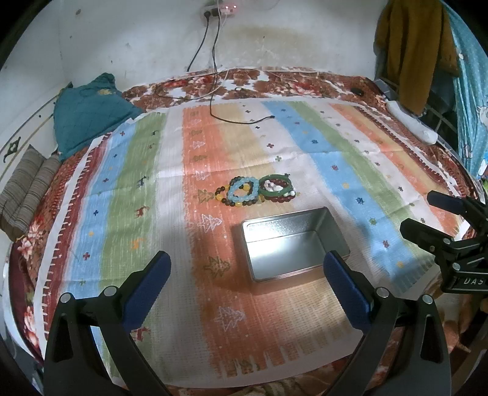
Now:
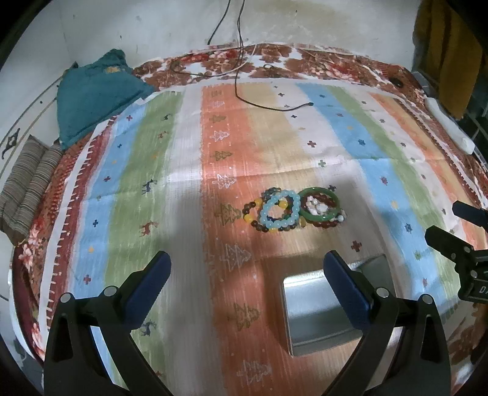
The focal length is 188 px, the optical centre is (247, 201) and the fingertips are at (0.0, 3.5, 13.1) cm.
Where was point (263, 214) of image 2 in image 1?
[230, 193]
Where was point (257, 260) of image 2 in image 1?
[226, 225]
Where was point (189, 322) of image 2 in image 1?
[172, 277]
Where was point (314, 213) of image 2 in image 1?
[271, 191]
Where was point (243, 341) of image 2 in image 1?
[218, 288]
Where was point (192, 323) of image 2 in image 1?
[174, 277]
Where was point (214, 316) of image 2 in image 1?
[192, 267]
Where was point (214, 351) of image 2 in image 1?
[193, 299]
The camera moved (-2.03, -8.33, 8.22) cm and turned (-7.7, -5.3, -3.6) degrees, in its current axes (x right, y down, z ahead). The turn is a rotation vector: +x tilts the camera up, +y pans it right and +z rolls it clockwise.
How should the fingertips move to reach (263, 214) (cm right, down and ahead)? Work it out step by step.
In image 1: (230, 193)
Lens distortion: small
With the camera's turn undone = (230, 193) rotated by (7.7, 5.3, 3.6) degrees = (249, 167)
Parallax in y = 167 - 214 = -47 px
Pixels from centre = 167 - 201 = -34 px
Depth = (focal length * move down - pixels from centre * move ahead) / parallax = (188 * (-8.33) - (-34) * 8.22) / (-47) = (-1566.04 - (-279.48)) / (-47) = -1286.56 / (-47) = 27.4 cm
Right of the camera = (x - centre x) * depth / focal length = (263 - 247) * 27.4 / 188 = 2.3 cm
Down from the camera = (y - centre y) * depth / focal length = (214 - 201) * 27.4 / 188 = 1.9 cm
Offset = (right, down, depth) - fingertips = (2.3, 1.9, 27.4) - (0.0, 3.5, 13.1) = (2.3, -1.6, 14.3) cm
Between the fingers? no
